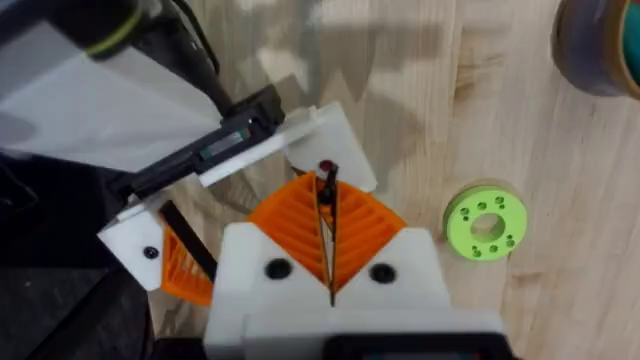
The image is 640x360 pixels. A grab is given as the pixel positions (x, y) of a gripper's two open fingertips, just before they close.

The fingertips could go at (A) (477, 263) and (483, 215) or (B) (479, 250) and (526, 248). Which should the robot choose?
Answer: A

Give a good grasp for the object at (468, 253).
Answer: [[442, 247], [480, 219]]

